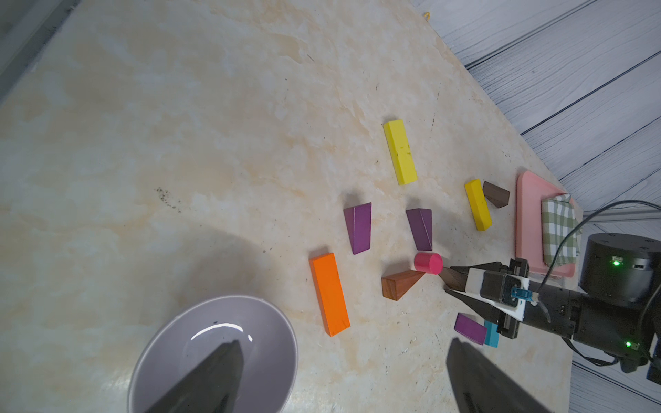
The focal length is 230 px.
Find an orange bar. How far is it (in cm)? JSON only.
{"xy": [322, 264], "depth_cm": 27.5}
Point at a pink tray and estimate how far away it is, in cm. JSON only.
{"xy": [535, 190], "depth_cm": 57.1}
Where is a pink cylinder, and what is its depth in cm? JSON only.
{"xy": [428, 261], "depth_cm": 34.1}
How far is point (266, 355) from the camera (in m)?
0.219
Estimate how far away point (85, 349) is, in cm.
18.4
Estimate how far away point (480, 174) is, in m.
0.466
